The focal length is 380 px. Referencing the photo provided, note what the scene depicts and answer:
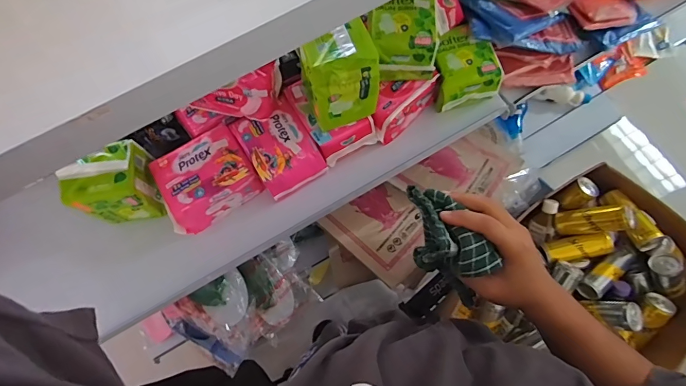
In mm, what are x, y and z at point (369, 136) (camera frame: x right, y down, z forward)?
(40, -86, 582)

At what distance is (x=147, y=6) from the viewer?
0.44m

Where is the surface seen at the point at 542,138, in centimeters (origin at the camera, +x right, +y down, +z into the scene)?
(87.5, -24.2, 168.1)

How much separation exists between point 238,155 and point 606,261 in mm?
784

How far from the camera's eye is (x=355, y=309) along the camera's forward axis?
160.3 cm

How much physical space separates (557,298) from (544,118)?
84.4 cm

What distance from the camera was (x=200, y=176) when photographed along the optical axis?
21.31 inches

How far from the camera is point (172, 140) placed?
61.7 cm

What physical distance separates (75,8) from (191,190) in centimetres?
24.1

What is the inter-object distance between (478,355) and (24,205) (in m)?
0.75

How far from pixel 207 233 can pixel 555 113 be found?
0.97m

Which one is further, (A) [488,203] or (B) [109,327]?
(B) [109,327]

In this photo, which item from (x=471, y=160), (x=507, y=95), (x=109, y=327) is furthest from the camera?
(x=471, y=160)

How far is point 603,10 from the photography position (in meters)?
0.62

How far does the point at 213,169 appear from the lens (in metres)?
0.55

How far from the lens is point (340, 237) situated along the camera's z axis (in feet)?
2.85

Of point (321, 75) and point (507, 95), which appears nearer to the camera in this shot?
point (321, 75)

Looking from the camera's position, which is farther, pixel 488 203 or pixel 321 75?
pixel 321 75

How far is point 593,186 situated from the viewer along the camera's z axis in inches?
32.35

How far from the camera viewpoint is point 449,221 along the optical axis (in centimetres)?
37.4

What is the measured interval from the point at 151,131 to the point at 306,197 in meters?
0.38

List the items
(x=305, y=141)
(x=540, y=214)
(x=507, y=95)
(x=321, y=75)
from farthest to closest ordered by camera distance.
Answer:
(x=540, y=214) → (x=507, y=95) → (x=305, y=141) → (x=321, y=75)

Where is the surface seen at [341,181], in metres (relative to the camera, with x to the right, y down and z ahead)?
(-0.002, -0.026, 0.885)
